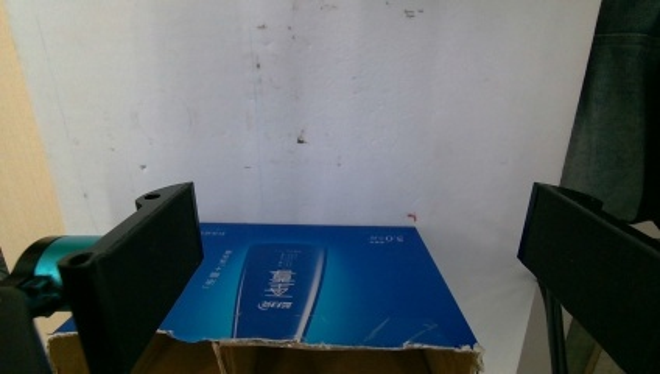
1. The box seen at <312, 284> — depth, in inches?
10 inches from the camera.
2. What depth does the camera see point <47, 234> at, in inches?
14 inches or so.
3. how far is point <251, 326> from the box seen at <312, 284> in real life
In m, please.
It comes to 0.06 metres.
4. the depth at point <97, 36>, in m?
Looks like 0.29 metres.
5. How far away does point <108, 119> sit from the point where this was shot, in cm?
About 31 centimetres from the camera.
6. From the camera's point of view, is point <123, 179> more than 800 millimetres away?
No.
